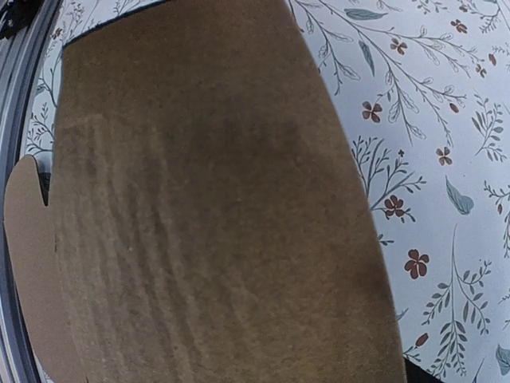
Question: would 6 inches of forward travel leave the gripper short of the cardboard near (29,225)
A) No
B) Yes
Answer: A) No

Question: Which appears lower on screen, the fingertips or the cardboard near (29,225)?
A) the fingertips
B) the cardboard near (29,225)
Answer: A) the fingertips

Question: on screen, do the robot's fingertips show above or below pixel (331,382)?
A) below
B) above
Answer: B) above

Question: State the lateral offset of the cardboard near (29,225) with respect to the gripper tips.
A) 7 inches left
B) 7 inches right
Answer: A) 7 inches left

